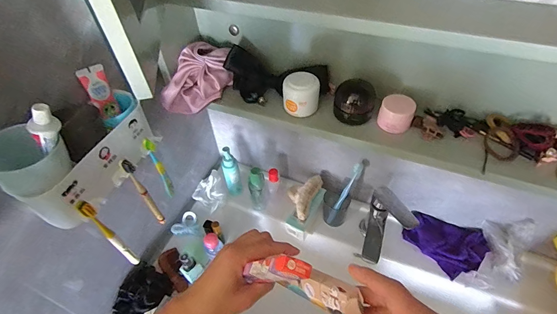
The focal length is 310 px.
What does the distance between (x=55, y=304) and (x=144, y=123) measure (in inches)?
13.14

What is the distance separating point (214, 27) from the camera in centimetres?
56.1

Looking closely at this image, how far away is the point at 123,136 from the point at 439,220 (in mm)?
679

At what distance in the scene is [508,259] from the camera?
24.09 inches

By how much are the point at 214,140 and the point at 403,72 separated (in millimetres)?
507

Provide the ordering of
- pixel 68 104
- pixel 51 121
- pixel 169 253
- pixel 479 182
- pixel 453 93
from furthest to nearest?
pixel 169 253, pixel 479 182, pixel 453 93, pixel 68 104, pixel 51 121

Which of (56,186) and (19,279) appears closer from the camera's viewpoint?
(56,186)

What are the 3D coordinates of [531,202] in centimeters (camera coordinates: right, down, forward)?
(48.0, 8.6, 58.8)

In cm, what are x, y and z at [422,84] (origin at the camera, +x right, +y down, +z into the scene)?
(23.2, -11.6, 49.7)

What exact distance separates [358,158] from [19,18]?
1.984ft

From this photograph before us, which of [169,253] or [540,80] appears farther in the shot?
[169,253]

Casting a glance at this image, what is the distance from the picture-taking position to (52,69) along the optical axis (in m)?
0.41

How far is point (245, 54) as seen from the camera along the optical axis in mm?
558

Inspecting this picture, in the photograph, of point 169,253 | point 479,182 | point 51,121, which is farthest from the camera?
point 169,253

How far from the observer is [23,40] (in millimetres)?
379

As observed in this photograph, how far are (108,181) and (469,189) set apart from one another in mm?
661

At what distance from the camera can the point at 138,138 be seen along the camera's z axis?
48.4 centimetres

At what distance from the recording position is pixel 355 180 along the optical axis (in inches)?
27.86

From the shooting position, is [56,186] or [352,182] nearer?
[56,186]

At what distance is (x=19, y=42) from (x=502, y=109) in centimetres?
66.9

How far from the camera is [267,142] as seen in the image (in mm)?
771

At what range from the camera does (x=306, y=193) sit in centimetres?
71.9

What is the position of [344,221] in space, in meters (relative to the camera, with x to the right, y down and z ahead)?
(0.161, 0.158, 0.760)
